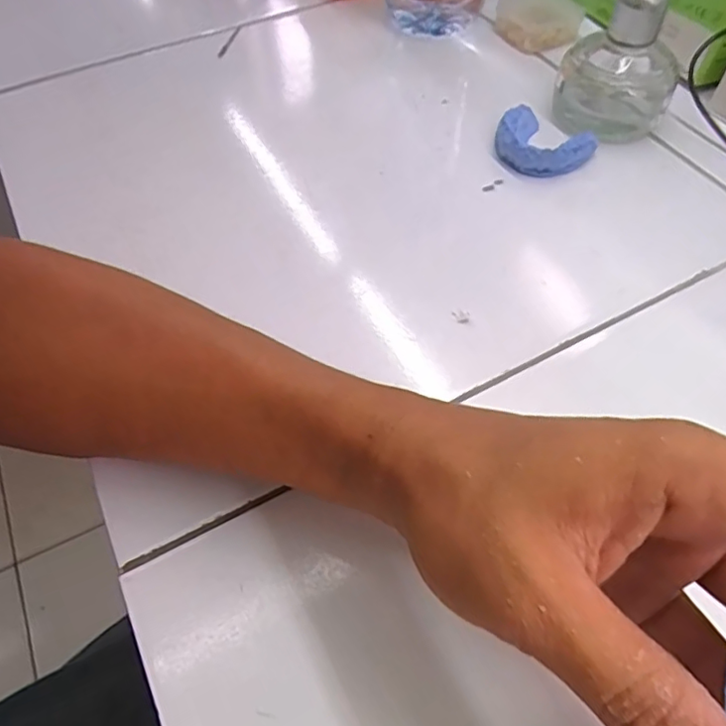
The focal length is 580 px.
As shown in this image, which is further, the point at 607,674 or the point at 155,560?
the point at 155,560

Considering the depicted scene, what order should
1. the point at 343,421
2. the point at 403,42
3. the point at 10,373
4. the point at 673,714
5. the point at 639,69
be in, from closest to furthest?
the point at 673,714
the point at 343,421
the point at 10,373
the point at 639,69
the point at 403,42

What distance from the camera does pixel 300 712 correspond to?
21.4 cm

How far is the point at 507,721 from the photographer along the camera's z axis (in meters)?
0.208

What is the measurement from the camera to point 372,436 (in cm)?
19.5

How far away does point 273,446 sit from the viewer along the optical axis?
21.4 cm

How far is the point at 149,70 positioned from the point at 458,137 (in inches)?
11.32

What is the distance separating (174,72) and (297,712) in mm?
545

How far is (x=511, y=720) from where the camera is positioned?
0.684 ft

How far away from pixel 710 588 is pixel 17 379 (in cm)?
25.0

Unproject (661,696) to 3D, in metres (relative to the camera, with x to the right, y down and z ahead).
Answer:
(0.069, 0.078, 0.135)

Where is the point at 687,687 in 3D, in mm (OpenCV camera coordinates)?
(77, 77, 137)

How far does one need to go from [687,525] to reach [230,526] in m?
0.176

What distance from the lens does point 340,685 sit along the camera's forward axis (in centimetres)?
22.0

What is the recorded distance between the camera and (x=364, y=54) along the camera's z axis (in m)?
0.529

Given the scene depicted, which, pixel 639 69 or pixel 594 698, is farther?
pixel 639 69

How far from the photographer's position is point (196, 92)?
24.04 inches

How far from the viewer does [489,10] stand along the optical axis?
0.484 meters

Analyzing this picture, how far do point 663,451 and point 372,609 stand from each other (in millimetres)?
133

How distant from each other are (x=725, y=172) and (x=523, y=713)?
0.371 m

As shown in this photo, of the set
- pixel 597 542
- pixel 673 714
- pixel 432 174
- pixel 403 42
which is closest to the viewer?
pixel 673 714

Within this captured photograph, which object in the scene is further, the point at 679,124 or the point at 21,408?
the point at 679,124

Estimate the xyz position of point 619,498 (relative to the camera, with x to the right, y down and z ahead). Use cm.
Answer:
(6.8, 3.6, 15.5)
